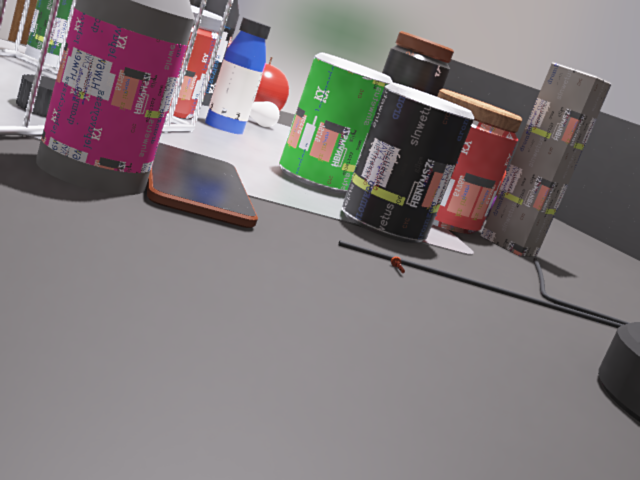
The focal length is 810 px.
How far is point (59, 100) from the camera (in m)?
0.482
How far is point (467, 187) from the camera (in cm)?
72.0
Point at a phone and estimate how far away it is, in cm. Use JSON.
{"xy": [199, 186], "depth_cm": 54.4}
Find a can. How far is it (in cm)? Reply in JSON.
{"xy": [332, 123], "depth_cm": 69.6}
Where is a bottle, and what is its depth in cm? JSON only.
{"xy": [239, 78], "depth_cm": 81.4}
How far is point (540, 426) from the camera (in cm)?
37.6
